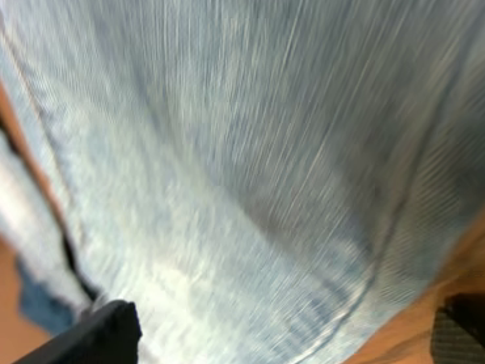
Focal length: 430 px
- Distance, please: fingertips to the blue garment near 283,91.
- 0.051 m
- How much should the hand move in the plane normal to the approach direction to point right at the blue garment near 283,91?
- left 0.001 m and up 0.050 m
